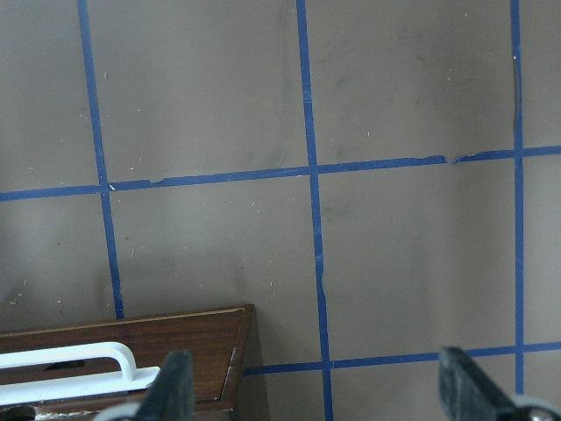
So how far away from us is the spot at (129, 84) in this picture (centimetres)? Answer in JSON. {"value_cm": 45.9}
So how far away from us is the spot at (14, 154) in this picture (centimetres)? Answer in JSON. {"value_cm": 46.8}
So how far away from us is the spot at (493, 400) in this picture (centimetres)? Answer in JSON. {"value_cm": 11.0}
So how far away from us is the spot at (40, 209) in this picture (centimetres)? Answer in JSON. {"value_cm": 47.6}
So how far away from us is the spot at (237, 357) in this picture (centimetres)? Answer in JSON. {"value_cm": 36.0}
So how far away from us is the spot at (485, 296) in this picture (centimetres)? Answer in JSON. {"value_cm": 49.1}
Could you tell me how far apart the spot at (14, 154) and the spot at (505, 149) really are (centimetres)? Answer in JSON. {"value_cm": 56.7}
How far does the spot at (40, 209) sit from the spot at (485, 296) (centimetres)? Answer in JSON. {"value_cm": 53.8}
